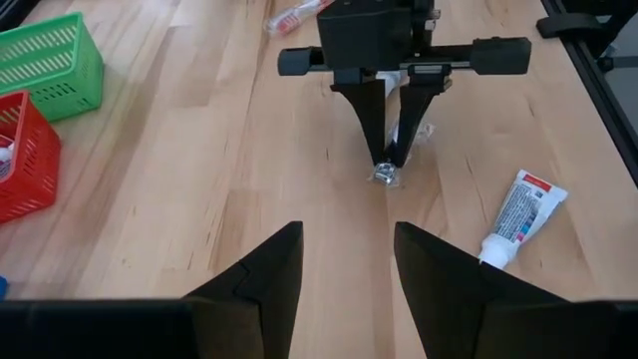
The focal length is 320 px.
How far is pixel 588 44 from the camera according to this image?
1.125 ft

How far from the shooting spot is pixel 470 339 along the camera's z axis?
63 mm

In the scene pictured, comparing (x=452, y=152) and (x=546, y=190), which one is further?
(x=452, y=152)

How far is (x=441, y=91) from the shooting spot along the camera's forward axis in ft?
0.728

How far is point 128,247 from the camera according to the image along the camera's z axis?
0.274m

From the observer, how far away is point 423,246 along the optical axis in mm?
84

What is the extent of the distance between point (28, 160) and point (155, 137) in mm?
104

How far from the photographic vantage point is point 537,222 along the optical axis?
0.237 meters

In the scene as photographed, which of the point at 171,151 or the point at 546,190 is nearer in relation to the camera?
the point at 546,190

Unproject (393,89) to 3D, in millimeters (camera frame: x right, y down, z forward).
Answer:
(72, -93, 323)

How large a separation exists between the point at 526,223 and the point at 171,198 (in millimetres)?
293

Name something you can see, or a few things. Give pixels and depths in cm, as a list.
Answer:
- silvery clipper (384, 177): 27.5 cm

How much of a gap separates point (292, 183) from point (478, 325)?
237 millimetres

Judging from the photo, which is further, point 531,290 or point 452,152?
point 452,152

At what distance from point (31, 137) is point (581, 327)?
15.63 inches

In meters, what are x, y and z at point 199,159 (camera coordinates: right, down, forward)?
(-0.119, -0.023, 0.314)

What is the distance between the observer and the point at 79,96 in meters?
0.348

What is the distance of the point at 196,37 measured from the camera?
417mm
